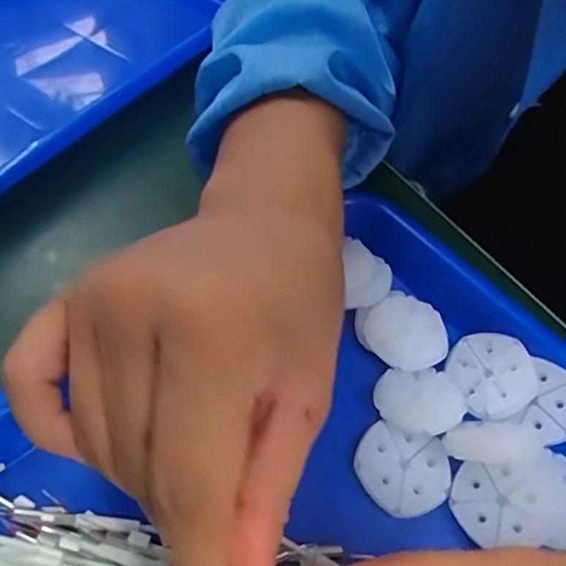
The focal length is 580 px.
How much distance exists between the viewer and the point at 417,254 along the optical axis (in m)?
0.32

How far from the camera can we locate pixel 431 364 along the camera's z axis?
0.27m

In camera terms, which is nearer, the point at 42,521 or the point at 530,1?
the point at 42,521

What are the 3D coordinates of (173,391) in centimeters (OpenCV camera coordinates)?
(-2.8, 2.7, 14.6)

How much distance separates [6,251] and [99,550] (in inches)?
6.65

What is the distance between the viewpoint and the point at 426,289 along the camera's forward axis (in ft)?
1.04

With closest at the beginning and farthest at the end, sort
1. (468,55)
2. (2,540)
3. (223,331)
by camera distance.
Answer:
(223,331), (2,540), (468,55)

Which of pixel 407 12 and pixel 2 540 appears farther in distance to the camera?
pixel 407 12

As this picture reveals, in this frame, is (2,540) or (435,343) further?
(435,343)

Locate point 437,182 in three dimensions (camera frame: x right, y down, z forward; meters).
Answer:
(0.101, -0.067, 0.381)

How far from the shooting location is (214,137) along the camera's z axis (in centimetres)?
28.6

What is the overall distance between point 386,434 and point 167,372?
0.14m

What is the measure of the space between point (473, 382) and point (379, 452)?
0.06 metres

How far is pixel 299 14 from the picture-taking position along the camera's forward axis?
11.64 inches

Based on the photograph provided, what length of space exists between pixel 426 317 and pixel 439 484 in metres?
0.08

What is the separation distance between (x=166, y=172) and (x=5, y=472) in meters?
0.20

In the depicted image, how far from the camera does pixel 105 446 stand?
17.0 centimetres

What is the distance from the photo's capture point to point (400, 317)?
0.28 m

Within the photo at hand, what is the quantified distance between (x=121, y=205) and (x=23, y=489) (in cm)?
16.6

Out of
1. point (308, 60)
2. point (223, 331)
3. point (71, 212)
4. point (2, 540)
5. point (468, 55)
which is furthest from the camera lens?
point (71, 212)

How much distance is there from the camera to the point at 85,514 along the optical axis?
9.12 inches

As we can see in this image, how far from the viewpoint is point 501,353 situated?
0.27 m

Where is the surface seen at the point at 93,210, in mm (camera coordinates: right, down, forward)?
(-112, -43, 334)
